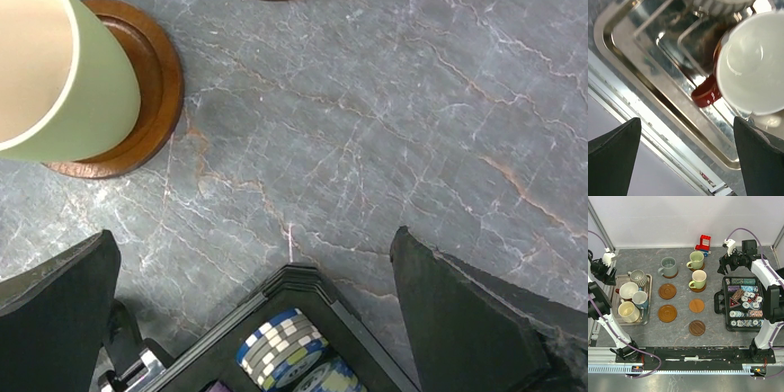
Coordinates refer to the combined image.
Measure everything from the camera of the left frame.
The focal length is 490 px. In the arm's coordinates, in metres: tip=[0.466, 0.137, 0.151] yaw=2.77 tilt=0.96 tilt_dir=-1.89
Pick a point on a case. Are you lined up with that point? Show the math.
Case: pixel (279, 304)
Spot straight below the gripper: (273, 232)
Offset right in the picture ~ 0.006 m
Offset up in the picture ~ -0.034 m
Picture right, in the arm's axes = (cos(yaw), sin(yaw)) = (cos(2.77), sin(2.77)) = (-0.932, 0.363)
Picture up, in the arm's axes = (-sin(yaw), cos(yaw)) = (-0.363, -0.932)
Move = offset right * picture right + offset up * picture up = 0.006 * (-0.932, 0.363) + (-0.034) * (-0.363, -0.932) = (0.007, 0.034) m
Target = tip + move = (0.466, 0.137) + (0.007, 0.034) = (0.473, 0.171) m
Distance to move = sqrt(0.007**2 + 0.034**2) = 0.035 m
Lined up (within 0.02 m)? 0.035 >= 0.02, so no
